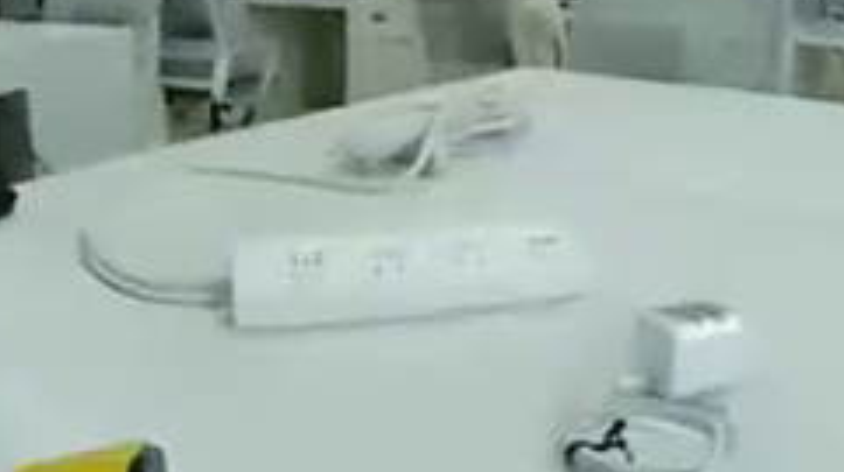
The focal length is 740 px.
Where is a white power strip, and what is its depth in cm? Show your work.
Pixel: (422, 274)
Edges: (234, 286), (587, 265)
Size in the image = √((587 - 234)² + (286 - 265)²) = 354 px
Actual size ≈ 20.2 cm
Depth = focal length · actual size / size in the image = 740 · 20.2 / 354 = 42.2 cm
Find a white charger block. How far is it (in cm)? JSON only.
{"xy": [695, 351], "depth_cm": 31.0}
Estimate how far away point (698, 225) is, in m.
0.560
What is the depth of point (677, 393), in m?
0.308
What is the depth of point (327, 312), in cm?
38.4
